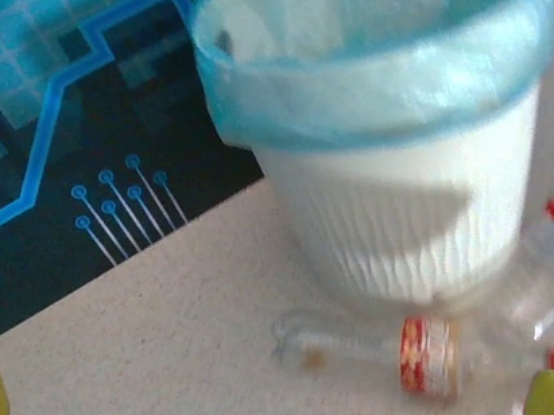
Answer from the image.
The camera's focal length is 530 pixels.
Question: Along the viewing direction, how far away is the point at 504,155? [m] A rough figure will do. Just the number.
Answer: 0.38

Question: Now determine: the point at 3,179 or the light-blue bag located at 363,84, which is farther from the camera?
Answer: point at 3,179

Question: Tell me which of the point at 182,74 and the point at 235,80 is more distant from the lens.
Answer: point at 182,74

